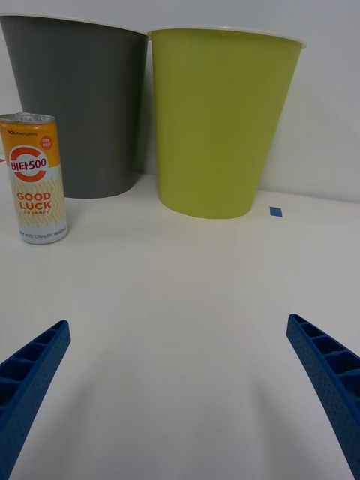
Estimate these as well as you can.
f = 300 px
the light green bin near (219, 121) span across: 16.8 centimeters
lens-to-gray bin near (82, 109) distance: 38.7 centimeters
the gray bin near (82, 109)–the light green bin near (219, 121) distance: 18.2 centimeters
